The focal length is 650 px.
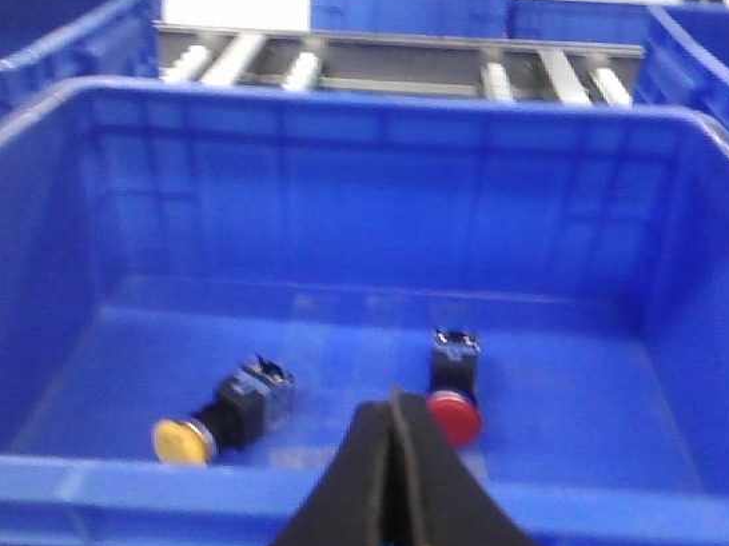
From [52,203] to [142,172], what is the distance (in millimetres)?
68

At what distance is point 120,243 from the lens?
0.48m

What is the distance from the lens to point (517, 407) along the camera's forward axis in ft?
1.29

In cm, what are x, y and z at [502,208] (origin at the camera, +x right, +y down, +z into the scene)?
(9.3, -4.3, 43.9)

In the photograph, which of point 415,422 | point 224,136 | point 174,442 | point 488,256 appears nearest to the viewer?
point 415,422

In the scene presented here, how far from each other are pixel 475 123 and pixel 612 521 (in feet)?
0.94

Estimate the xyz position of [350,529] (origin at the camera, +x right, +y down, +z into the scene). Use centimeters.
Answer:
(-0.2, 2.9, 7.5)

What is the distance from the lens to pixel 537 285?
0.47m

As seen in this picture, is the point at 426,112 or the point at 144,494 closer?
the point at 144,494

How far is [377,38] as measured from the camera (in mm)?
904

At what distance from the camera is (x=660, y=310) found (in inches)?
16.41

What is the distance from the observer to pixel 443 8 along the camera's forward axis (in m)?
1.04

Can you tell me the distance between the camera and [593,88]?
2.907 feet

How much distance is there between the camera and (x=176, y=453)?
342 millimetres

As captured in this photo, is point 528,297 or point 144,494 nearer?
point 144,494

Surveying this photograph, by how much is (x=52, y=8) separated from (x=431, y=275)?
48.5cm

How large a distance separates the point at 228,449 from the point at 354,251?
167 mm

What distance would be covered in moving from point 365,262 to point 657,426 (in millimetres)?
218

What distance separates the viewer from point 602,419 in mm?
386

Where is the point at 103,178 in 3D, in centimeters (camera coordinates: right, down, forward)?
(-17.5, -6.4, 44.9)

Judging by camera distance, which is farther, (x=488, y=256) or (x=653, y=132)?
(x=488, y=256)

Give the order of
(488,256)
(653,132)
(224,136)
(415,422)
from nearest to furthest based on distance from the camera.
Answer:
(415,422) < (653,132) < (224,136) < (488,256)

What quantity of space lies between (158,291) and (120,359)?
70mm
